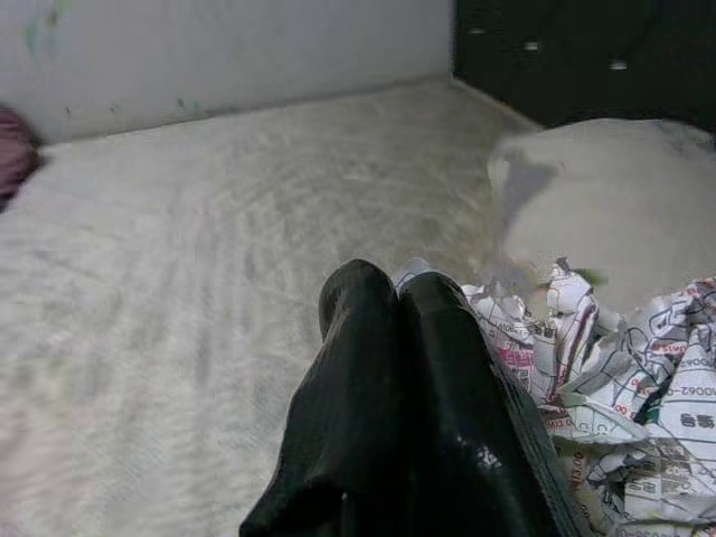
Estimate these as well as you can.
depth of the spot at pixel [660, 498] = 9.0 cm
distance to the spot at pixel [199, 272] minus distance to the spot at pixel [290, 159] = -30.3 cm
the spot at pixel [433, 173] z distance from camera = 91.0 cm
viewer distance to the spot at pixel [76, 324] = 64.7 cm
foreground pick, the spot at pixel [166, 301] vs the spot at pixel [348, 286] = the spot at pixel [348, 286]
